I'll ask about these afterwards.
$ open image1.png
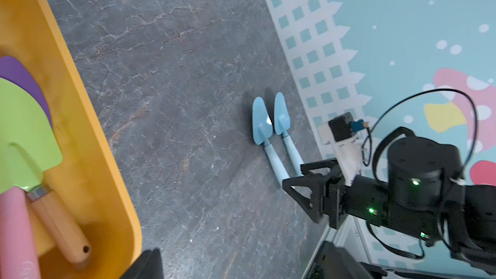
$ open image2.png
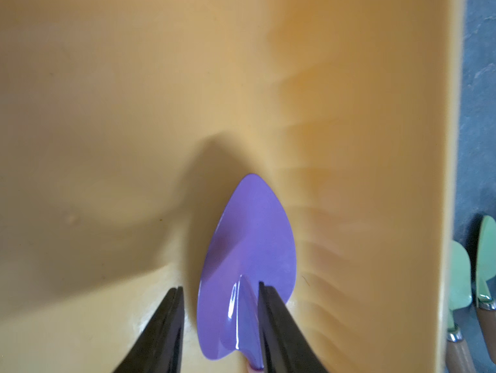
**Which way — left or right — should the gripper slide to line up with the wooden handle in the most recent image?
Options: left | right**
right

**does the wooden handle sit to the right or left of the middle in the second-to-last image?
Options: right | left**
left

